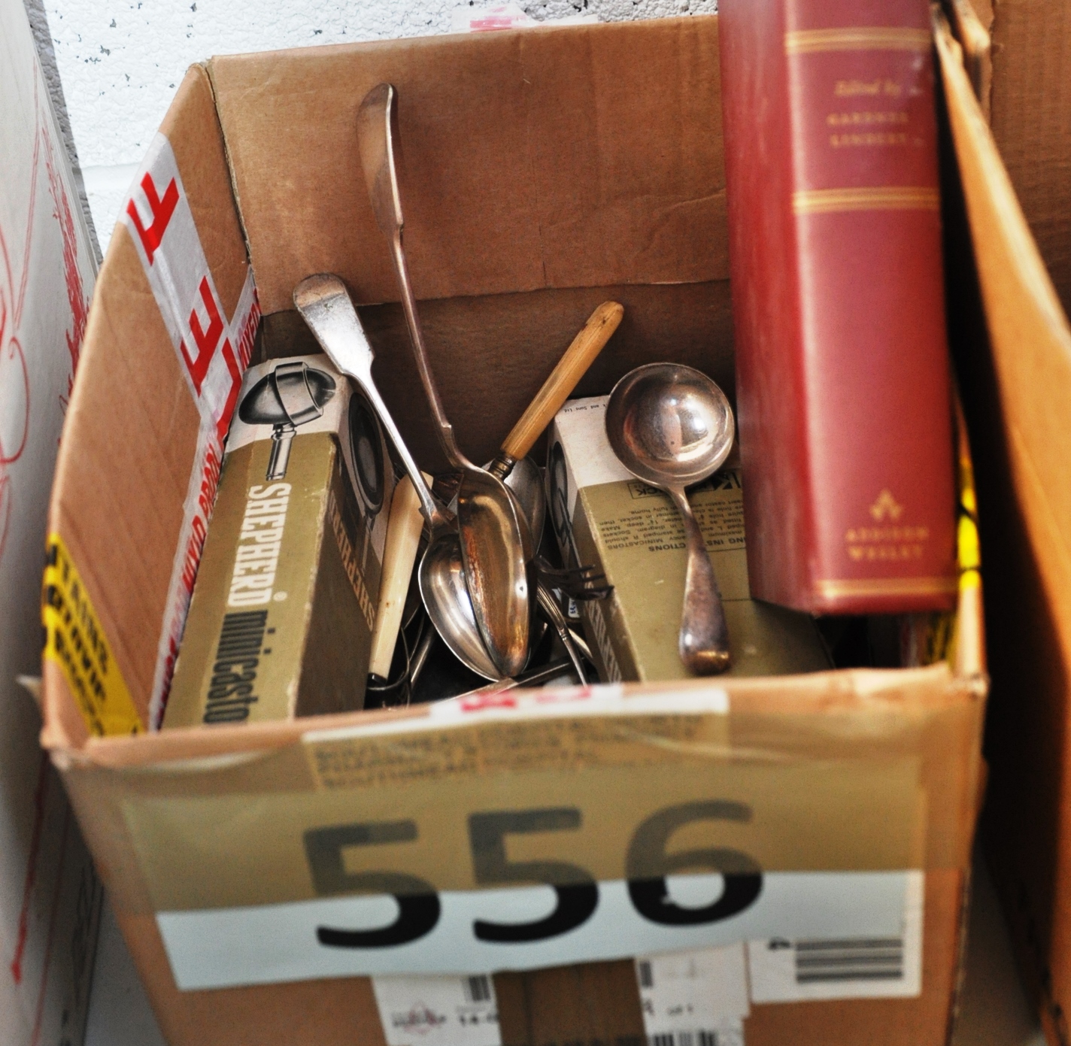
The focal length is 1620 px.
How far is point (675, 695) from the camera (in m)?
0.391
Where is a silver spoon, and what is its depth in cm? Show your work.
Position in the image: (481, 490)
Endpoints: (365, 96), (520, 670)
Apparent size = √((520 - 365)² + (670 - 96)²) = 595 px
Real size ≈ 20.3 cm
Depth = focal length × real size / apparent size = 1620 × 20.3 / 595 = 55.3 cm
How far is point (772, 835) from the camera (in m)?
0.406
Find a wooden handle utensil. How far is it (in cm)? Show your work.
Position in the image: (396, 575)
Endpoints: (379, 676), (407, 477)
Apparent size = √((407 - 379)² + (676 - 477)²) = 201 px
Real size ≈ 7.2 cm
Depth = focal length × real size / apparent size = 1620 × 7.2 / 201 = 58.0 cm
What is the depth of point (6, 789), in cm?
44.7
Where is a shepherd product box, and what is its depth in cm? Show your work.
Position in the image: (288, 555)
Endpoints: (253, 722), (327, 359)
Apparent size = √((327 - 253)² + (722 - 359)²) = 370 px
Real size ≈ 11.9 cm
Depth = focal length × real size / apparent size = 1620 × 11.9 / 370 = 52.1 cm
